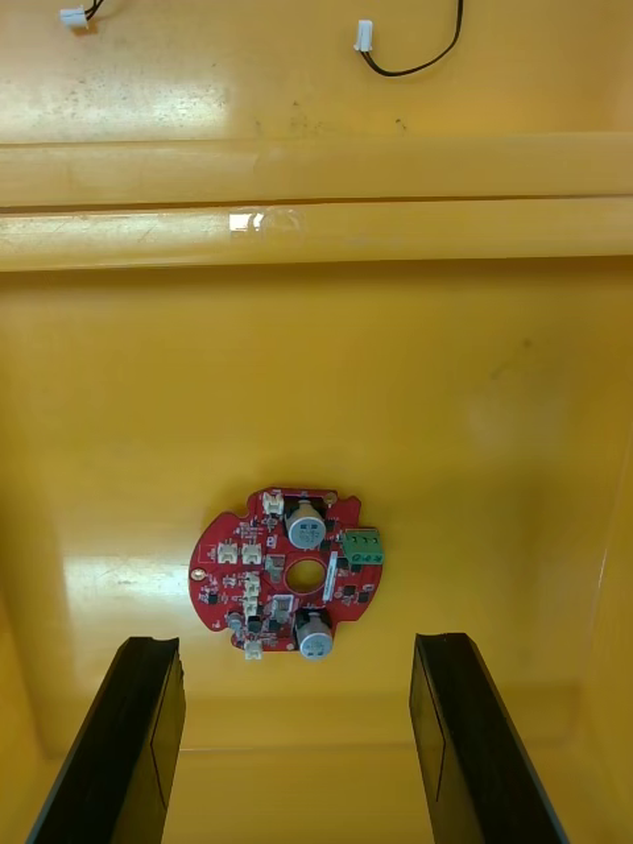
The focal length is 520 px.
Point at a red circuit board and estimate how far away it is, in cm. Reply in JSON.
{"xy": [220, 596], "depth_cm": 23.9}
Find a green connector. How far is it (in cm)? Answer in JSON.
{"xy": [365, 546], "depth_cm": 23.4}
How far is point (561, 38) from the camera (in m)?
0.180
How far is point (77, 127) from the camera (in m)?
0.188
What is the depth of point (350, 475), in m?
0.235
